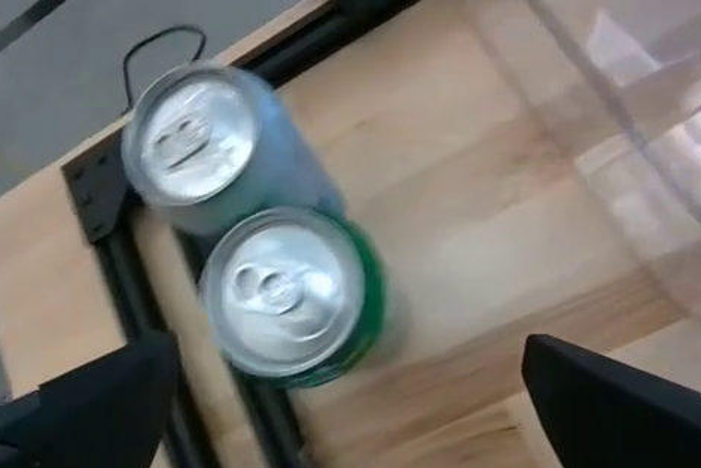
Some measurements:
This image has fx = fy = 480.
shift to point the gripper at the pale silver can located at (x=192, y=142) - 53 millimetres left, 40 millimetres up.
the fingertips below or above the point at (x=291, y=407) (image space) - Above.
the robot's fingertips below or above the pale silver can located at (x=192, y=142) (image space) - Below.
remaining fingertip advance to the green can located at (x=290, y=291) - 51 millimetres.
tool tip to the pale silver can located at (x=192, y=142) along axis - 88 millimetres.
